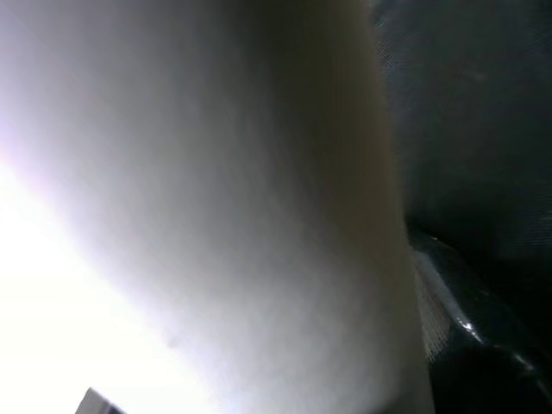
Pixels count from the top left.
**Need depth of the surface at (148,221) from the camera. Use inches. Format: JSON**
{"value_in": 2.4}

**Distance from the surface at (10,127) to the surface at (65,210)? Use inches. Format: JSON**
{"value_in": 0.6}

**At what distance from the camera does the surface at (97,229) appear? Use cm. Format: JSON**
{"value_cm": 6.1}

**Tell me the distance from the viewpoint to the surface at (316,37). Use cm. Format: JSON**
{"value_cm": 6.1}

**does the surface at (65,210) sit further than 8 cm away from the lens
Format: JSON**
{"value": false}

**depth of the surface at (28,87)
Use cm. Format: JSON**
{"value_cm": 5.1}

